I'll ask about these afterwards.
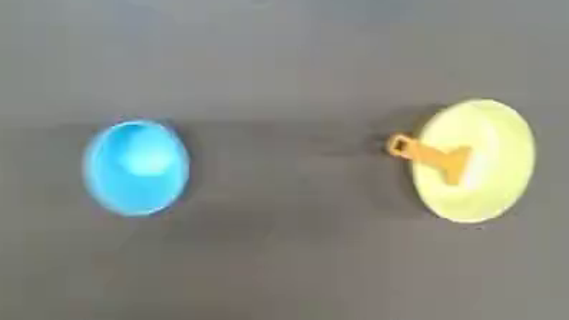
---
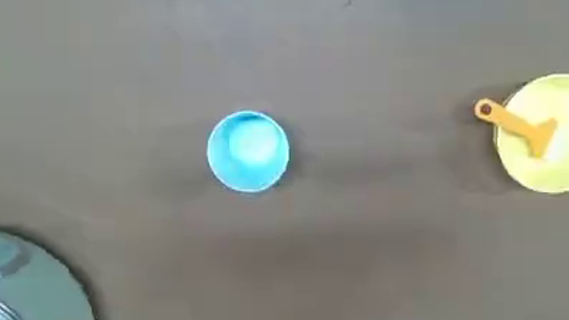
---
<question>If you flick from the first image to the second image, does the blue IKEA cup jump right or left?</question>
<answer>right</answer>
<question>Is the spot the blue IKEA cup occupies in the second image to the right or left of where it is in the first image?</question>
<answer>right</answer>
